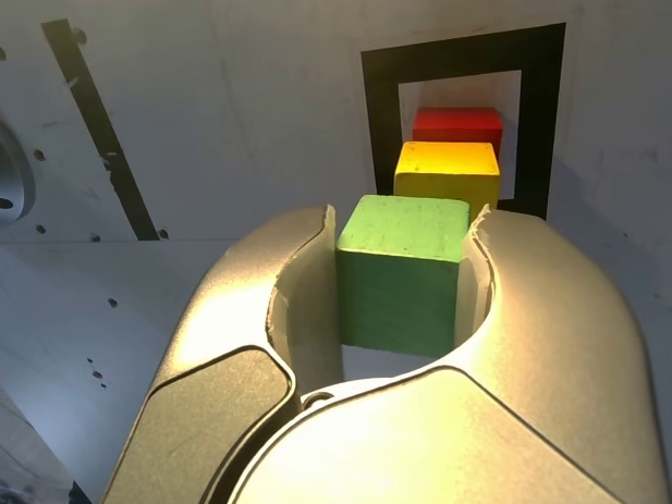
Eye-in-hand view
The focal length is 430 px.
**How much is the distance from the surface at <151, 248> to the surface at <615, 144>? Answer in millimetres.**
311 millimetres

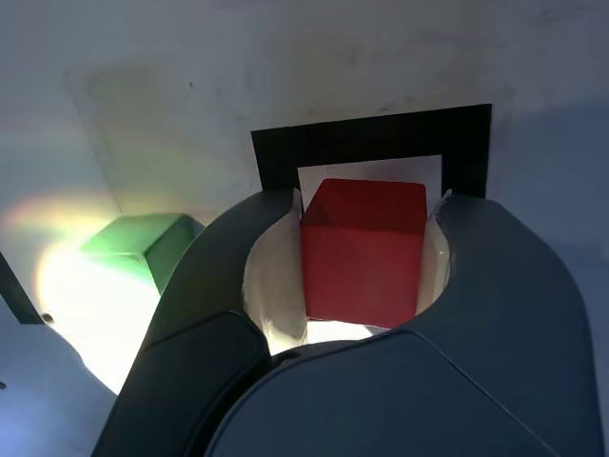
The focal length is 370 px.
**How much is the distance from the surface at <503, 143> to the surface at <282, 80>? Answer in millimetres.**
92 millimetres

